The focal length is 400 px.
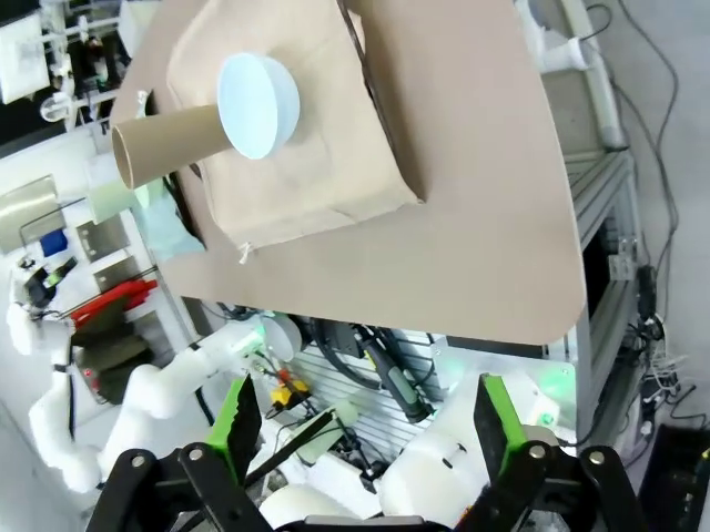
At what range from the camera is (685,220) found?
32.21 inches

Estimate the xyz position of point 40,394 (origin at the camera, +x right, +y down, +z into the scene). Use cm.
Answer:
(-325.1, 124.1, 311.2)

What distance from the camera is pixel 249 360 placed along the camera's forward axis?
1.104 meters

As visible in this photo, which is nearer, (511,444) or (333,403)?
(511,444)

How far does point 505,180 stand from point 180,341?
4.594 meters

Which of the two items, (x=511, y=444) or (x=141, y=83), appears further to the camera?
(x=141, y=83)

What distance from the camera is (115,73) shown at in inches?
95.33

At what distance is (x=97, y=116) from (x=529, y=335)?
140.60 inches

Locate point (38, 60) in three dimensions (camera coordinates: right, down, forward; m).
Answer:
(-2.399, -1.608, 2.032)

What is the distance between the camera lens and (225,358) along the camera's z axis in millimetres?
1067

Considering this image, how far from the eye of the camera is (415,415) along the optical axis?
2.244 ft

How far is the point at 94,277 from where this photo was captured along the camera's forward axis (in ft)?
11.963

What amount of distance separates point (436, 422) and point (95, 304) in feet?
13.092

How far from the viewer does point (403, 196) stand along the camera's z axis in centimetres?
35.5

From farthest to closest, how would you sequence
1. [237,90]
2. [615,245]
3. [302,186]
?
[615,245] > [302,186] > [237,90]

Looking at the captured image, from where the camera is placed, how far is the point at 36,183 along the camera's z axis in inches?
121.70

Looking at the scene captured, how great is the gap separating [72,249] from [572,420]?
441.6 centimetres
